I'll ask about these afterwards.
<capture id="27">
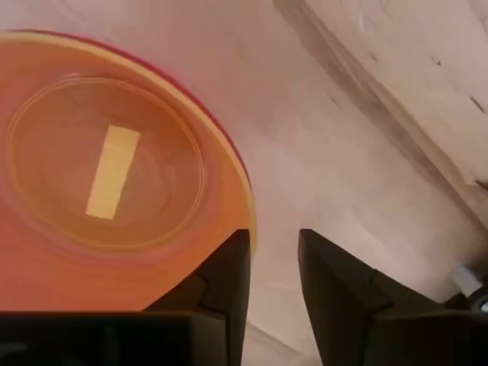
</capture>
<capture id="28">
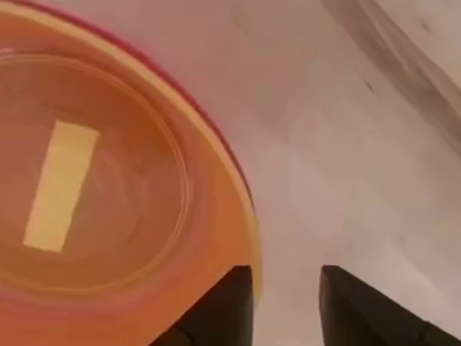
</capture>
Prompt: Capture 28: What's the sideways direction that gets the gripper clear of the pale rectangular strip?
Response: right

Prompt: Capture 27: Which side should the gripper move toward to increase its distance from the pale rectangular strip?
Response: right

